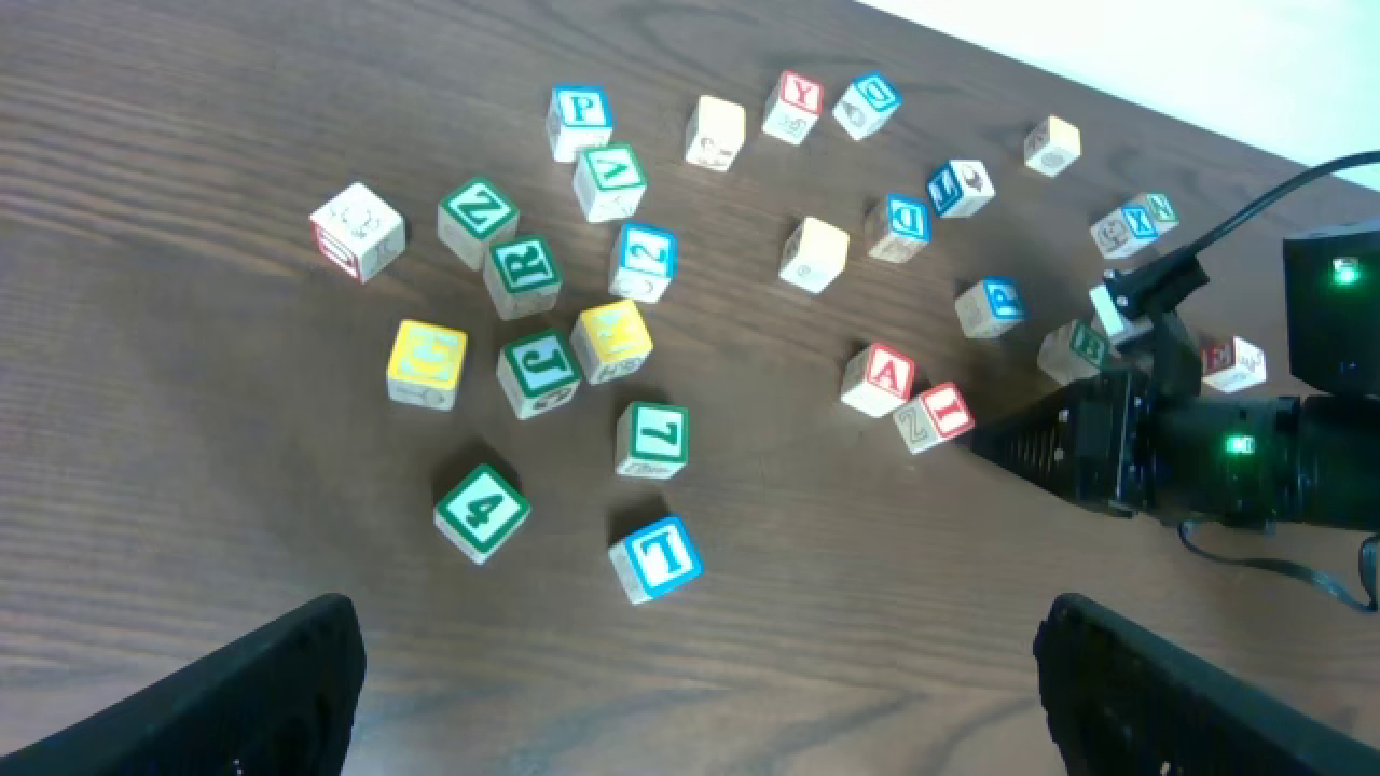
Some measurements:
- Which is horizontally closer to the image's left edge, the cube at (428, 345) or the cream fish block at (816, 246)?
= the cube
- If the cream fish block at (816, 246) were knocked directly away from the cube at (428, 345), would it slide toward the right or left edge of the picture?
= right
